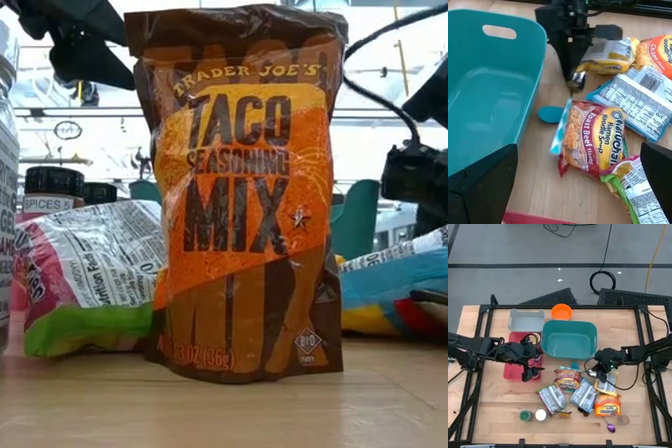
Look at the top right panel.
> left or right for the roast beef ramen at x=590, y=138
Right
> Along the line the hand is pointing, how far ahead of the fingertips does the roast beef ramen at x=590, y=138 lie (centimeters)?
16.6 cm
